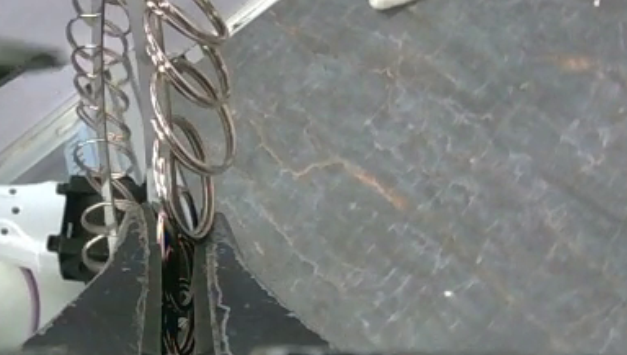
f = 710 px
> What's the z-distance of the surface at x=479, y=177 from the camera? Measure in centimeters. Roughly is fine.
56 cm
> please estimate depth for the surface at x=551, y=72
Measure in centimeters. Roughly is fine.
58 cm
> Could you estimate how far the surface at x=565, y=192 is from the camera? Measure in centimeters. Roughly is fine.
53 cm
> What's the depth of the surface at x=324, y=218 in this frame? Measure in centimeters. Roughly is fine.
61 cm
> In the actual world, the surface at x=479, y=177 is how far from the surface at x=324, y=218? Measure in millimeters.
128 mm
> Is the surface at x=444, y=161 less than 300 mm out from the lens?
Nope
